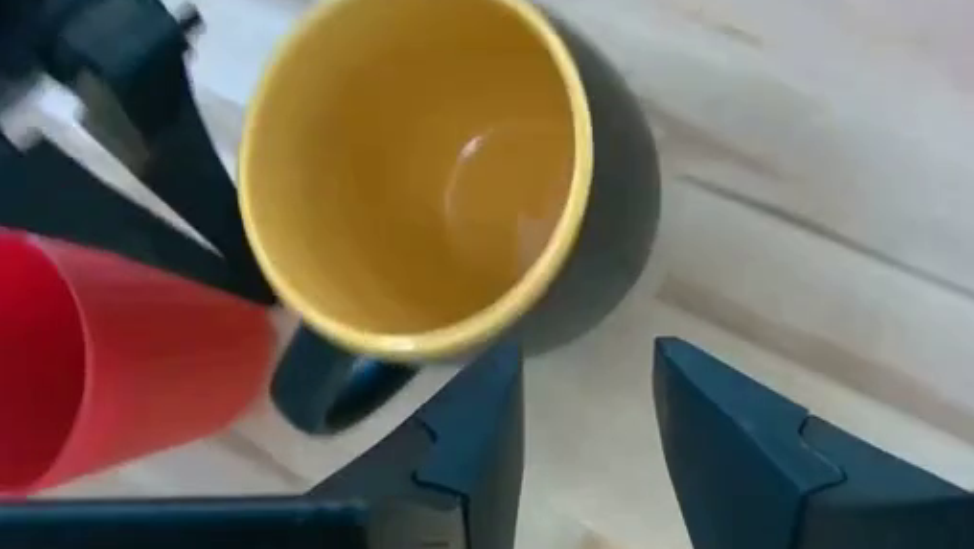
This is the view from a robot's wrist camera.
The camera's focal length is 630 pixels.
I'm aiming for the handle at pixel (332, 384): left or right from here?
left
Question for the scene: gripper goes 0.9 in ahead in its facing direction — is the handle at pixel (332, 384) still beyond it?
Yep
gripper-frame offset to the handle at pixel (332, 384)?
Left: 2.6 in, then down: 1.3 in, then forward: 1.8 in
